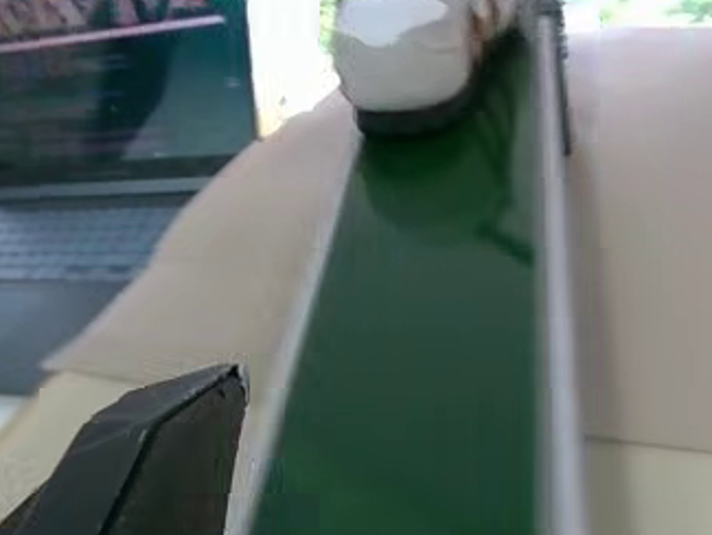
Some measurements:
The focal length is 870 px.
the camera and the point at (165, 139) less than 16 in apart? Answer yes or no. No.
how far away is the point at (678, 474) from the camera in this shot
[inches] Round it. Close to 11 in.
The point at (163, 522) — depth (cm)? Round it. The camera is 8 cm from the point at (163, 522).
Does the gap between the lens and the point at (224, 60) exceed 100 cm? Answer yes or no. No.
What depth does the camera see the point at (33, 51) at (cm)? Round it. About 83 cm.
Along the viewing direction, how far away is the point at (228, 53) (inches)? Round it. Somewhere near 29 in.
